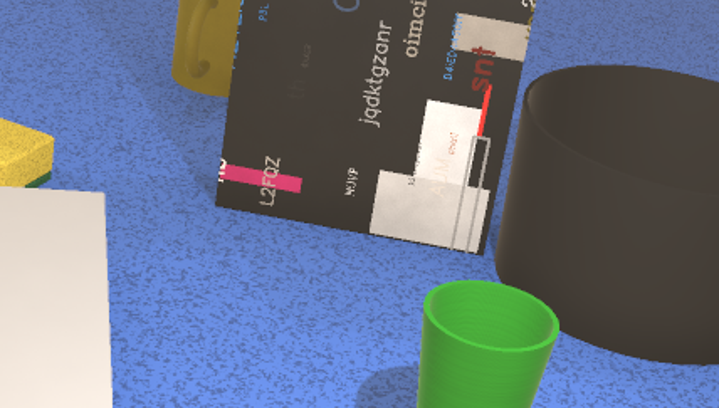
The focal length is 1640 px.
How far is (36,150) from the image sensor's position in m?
1.059

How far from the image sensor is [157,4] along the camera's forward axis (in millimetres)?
1417

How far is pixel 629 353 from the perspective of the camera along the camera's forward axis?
99.6 centimetres

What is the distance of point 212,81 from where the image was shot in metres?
1.252

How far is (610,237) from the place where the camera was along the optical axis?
971 mm

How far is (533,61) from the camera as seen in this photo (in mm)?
1431
